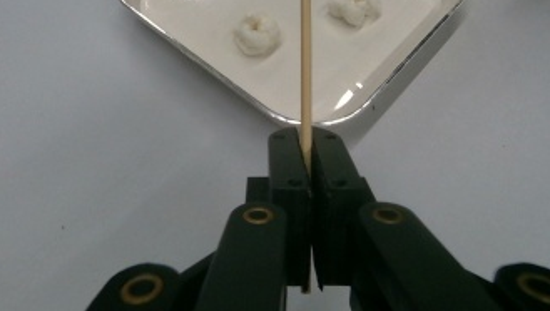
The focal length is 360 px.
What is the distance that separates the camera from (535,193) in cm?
15.6

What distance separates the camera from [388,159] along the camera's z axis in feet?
0.527

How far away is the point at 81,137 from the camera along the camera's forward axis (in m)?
0.159

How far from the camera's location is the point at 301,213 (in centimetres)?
7.6

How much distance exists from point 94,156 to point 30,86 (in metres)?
0.055

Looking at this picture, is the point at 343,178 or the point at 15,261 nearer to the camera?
the point at 343,178

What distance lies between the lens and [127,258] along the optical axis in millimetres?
137

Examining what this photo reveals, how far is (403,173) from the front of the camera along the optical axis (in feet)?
0.518

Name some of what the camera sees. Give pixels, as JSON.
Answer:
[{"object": "thin stick", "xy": [305, 37]}]

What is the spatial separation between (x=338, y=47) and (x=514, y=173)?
0.098m

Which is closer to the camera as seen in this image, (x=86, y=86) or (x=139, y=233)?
(x=139, y=233)

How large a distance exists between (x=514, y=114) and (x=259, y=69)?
0.123 m

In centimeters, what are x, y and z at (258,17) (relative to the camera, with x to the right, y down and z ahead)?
(-0.8, -6.9, 17.7)

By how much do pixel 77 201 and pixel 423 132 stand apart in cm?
15.3

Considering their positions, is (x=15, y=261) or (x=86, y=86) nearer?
(x=15, y=261)

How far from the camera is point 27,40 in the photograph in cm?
18.3

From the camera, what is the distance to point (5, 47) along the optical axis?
0.592 feet

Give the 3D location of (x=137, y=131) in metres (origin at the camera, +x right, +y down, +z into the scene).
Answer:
(-0.062, -0.011, 0.161)
